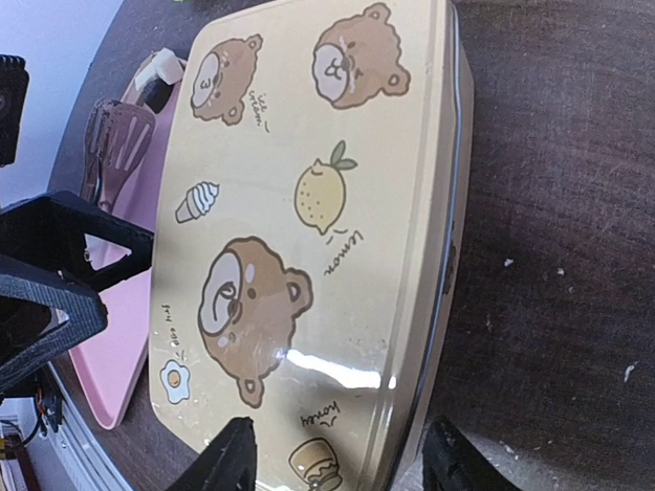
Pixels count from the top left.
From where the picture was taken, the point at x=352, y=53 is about 4.0 in away.
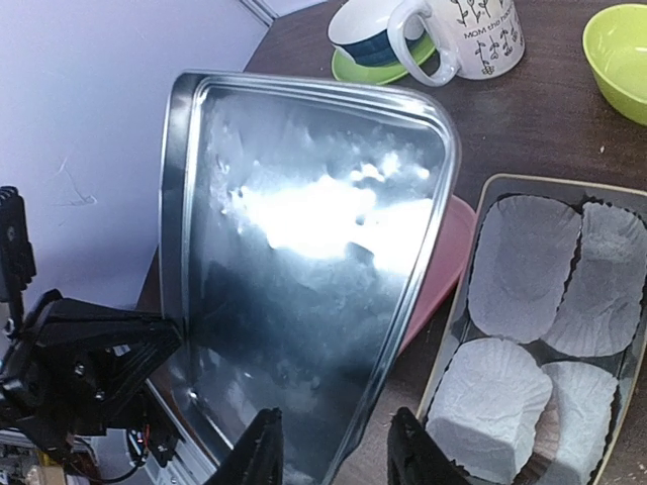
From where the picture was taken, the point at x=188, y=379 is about 7.2 in away.
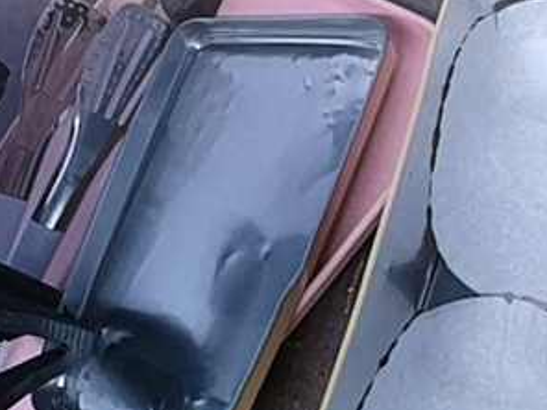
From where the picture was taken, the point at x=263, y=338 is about 8.2 in away.
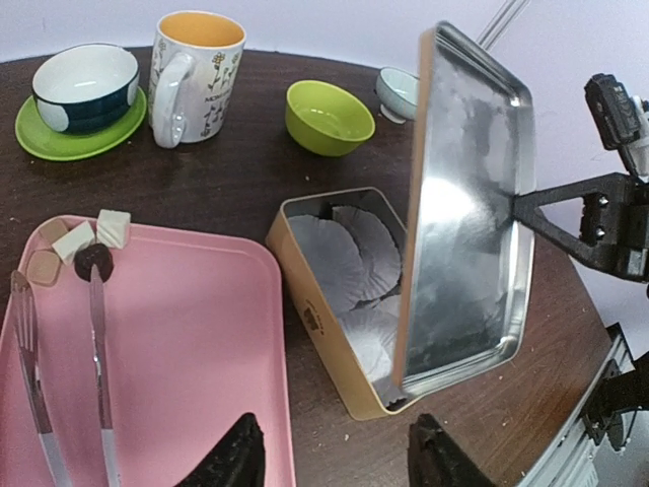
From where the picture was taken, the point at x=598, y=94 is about 6.7 in away.
